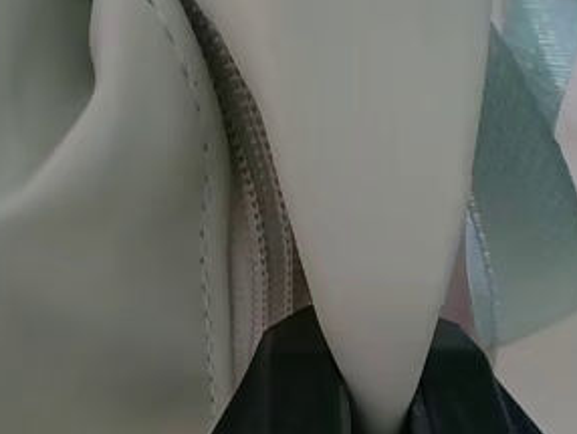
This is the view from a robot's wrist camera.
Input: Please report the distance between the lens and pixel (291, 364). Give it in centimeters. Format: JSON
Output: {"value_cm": 7.4}
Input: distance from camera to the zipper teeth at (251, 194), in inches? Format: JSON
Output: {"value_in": 3.6}
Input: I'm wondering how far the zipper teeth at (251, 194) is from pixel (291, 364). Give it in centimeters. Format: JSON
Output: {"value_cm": 2.4}
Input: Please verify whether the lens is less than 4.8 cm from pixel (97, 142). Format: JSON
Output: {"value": false}
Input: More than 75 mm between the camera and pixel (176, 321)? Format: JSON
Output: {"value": true}
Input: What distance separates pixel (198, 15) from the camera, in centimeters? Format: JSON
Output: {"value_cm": 8.7}
